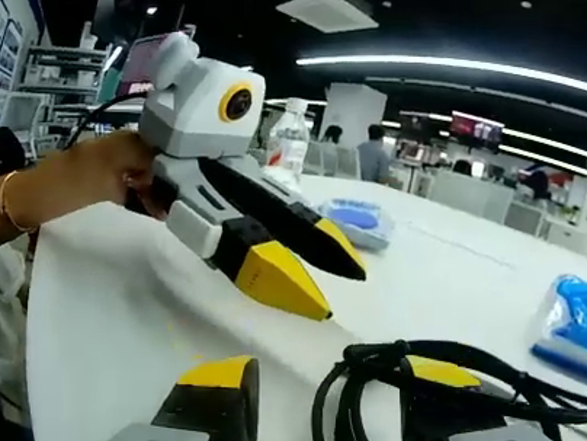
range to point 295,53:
4.915 m
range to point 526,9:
1.940 m
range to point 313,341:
0.188 m
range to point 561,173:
3.895 m
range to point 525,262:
0.475 m
